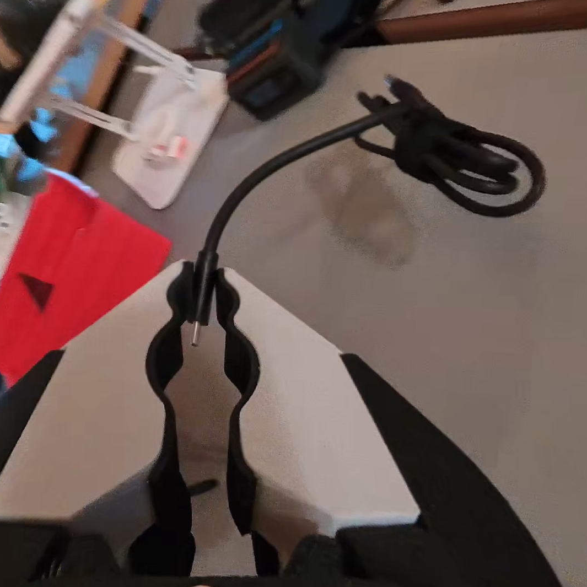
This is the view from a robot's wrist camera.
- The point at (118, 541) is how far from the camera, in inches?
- 2.6 inches
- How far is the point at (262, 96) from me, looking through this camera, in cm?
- 38.8 centimeters
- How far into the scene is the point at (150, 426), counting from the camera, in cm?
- 7.4 centimeters
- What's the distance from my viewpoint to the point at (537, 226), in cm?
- 24.9 centimeters
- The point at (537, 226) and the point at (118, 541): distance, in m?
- 0.242 meters
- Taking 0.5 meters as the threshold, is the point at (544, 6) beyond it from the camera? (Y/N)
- N
